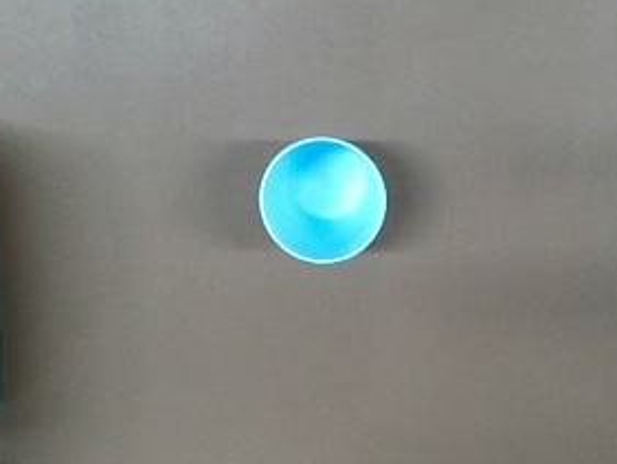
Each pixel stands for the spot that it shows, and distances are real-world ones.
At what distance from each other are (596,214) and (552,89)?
93mm

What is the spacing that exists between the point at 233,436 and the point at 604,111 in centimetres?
35.4

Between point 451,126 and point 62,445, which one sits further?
point 62,445

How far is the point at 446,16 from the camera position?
1.858ft

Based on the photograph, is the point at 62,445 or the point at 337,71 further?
the point at 62,445

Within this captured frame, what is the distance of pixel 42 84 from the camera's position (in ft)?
1.954

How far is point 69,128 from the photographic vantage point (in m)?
0.601

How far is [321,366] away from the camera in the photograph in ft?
2.046

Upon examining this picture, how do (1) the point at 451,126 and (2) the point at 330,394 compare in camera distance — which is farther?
(2) the point at 330,394

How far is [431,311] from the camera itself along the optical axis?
0.609m

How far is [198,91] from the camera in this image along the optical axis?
589 millimetres

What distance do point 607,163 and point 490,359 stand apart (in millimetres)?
161

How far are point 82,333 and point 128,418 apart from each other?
0.073m

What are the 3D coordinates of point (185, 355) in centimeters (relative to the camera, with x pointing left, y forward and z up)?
(8.9, 62.9, -8.9)

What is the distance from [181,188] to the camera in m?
0.604

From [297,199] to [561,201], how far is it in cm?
18.3

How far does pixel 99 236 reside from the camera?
61.5 centimetres

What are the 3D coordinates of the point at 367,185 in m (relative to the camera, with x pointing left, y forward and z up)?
(-0.041, 0.579, 0.032)

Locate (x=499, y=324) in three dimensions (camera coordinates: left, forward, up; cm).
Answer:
(-13.7, 60.7, -6.6)

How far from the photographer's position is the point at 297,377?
0.626m

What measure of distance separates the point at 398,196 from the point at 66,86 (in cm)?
24.3
